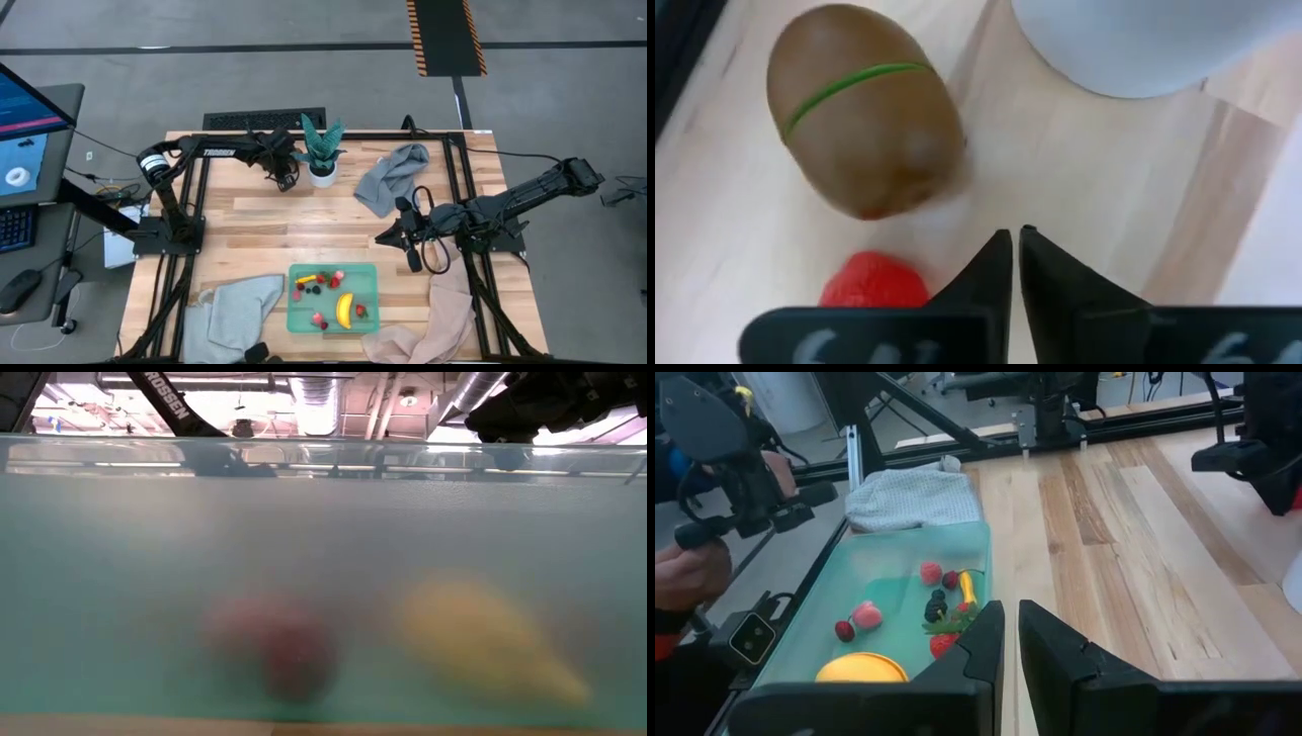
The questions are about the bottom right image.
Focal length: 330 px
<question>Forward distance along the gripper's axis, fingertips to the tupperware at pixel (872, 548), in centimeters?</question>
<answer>29 cm.</answer>
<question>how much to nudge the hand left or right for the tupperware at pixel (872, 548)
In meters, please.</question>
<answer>Left 0.14 m.</answer>
